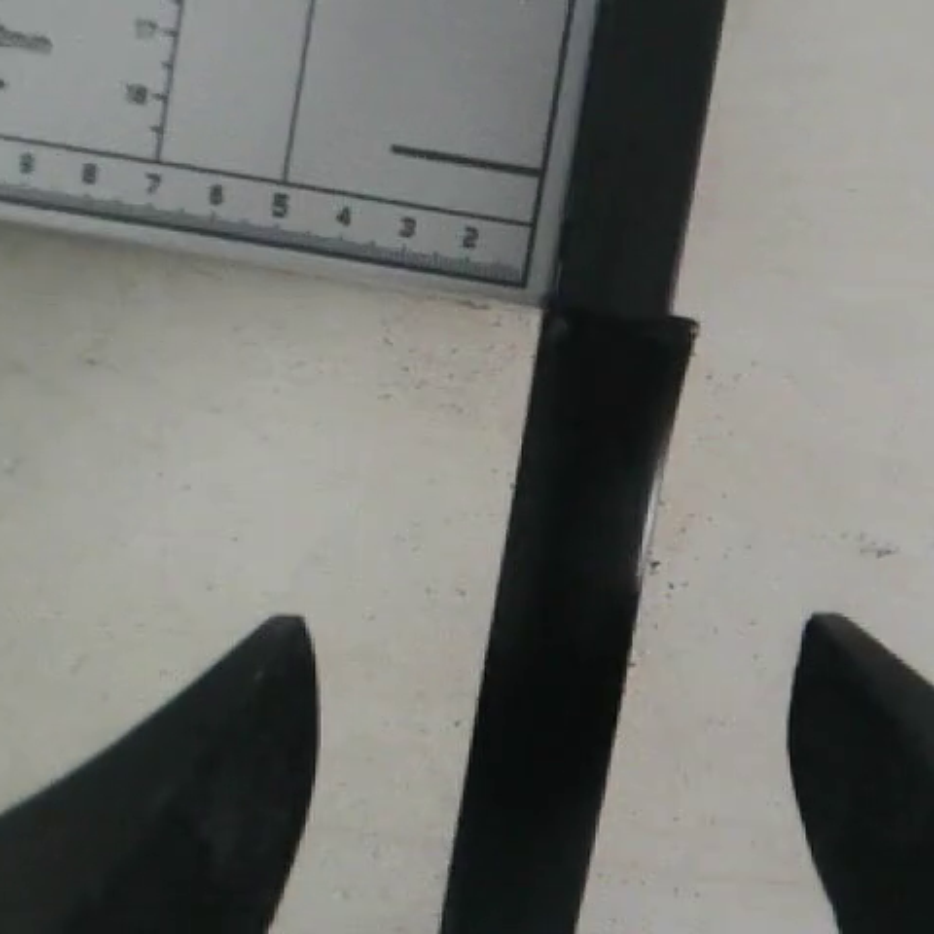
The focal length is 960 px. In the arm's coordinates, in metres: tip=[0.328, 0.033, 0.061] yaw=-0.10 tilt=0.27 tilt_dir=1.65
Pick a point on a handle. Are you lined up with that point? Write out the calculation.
Handle: at (574, 645)
Spot straight below the gripper: (556, 678)
Error right in the image ~ 0.002 m
Error up in the image ~ 0.010 m
Image right, in the arm's axes = (cos(yaw), sin(yaw)) = (cos(-0.10), sin(-0.10)) = (0.995, -0.100)
Image up, in the arm's axes = (-sin(yaw), cos(yaw)) = (0.100, 0.995)
Move = error right * image right + error up * image up = 0.002 * (0.995, -0.100) + 0.010 * (0.100, 0.995) = (0.003, 0.010) m
Goal = tip + move = (0.328, 0.033) + (0.003, 0.010) = (0.331, 0.043) m
Distance to move = sqrt(0.003**2 + 0.010**2) = 0.010 m
Lined up (within 0.02 m)? 0.010 < 0.02, so yes
